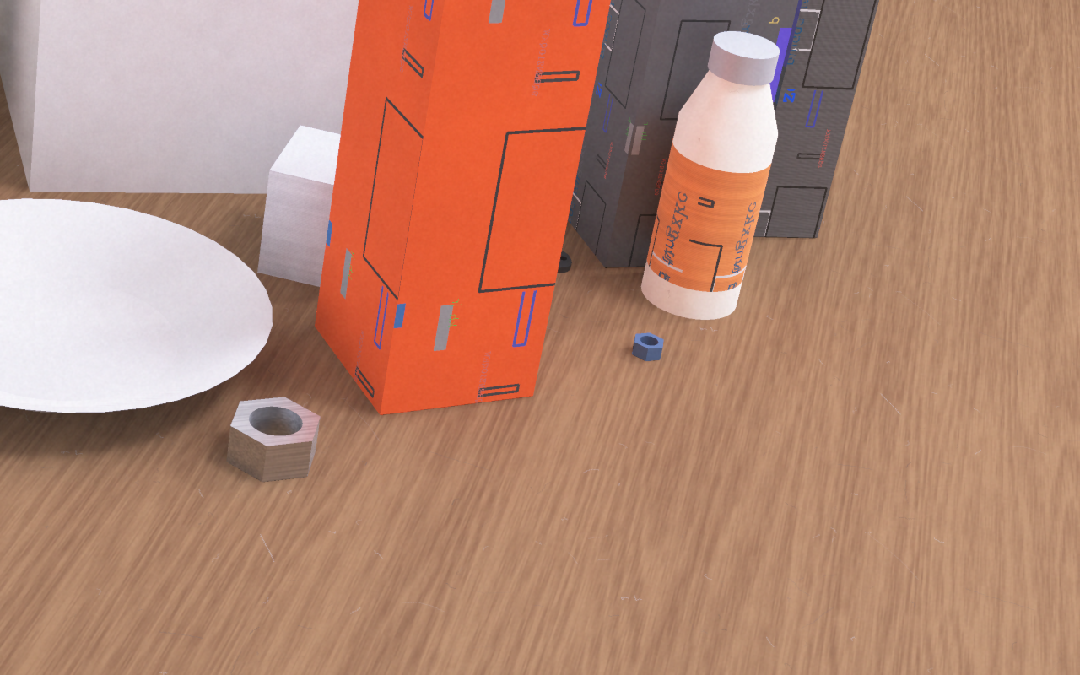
Measured in 3D, the distance from the bottle at pixel (715, 182) to the surface at (245, 294) is 0.217 m.
The nearer to the camera, of the nut at pixel (272, 439) and the bottle at pixel (715, 182), is the nut.
For the surface at (900, 79) versus the surface at (336, 78), the deeper object is the surface at (900, 79).
The range from the camera to the surface at (289, 72) is 1.020 m.
The surface at (130, 130) appears at a camera distance of 1.011 m.
The distance from the camera to the surface at (457, 55) comes out to 0.821 m.
The surface at (245, 294) has a depth from the camera of 0.923 m.
The surface at (87, 330) sits 0.907 m from the camera.
